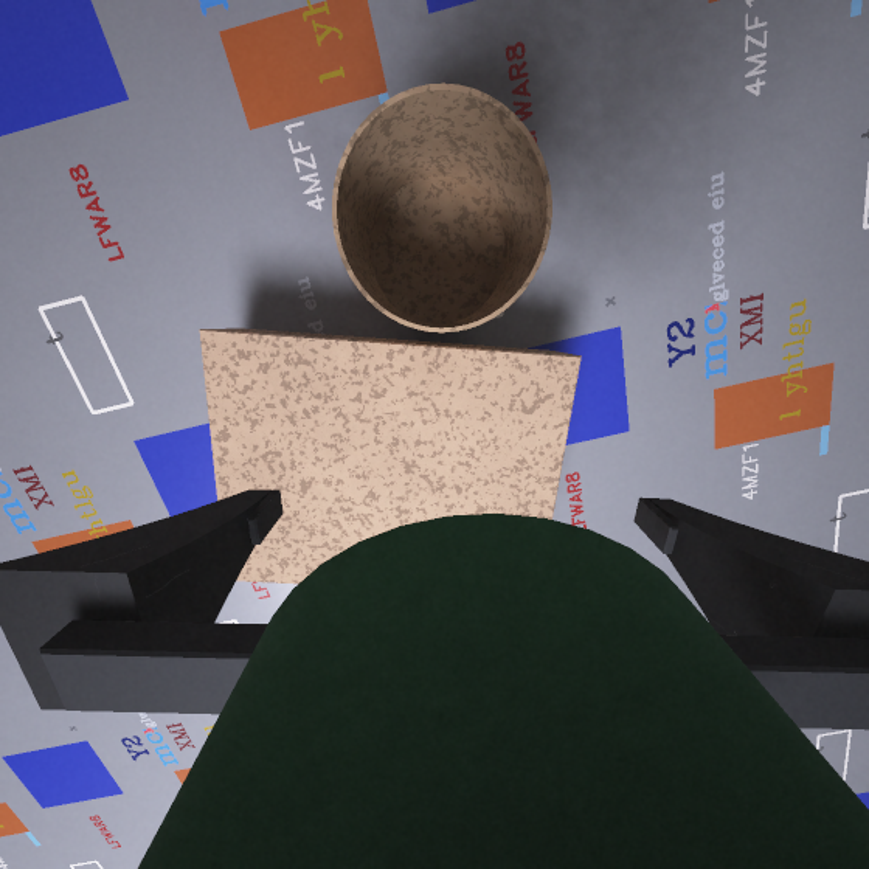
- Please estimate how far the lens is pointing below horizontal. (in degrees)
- 74 deg
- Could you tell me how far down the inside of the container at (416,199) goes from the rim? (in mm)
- 69 mm
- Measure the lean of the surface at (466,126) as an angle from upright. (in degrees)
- 1 deg
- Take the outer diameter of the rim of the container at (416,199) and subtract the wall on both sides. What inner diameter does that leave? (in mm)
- 79 mm
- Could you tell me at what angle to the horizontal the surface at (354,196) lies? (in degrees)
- 89 deg
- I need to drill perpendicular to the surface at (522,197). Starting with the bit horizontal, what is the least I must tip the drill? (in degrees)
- 1 deg
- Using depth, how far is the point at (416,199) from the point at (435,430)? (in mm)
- 125 mm
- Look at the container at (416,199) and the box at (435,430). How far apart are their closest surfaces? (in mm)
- 7 mm
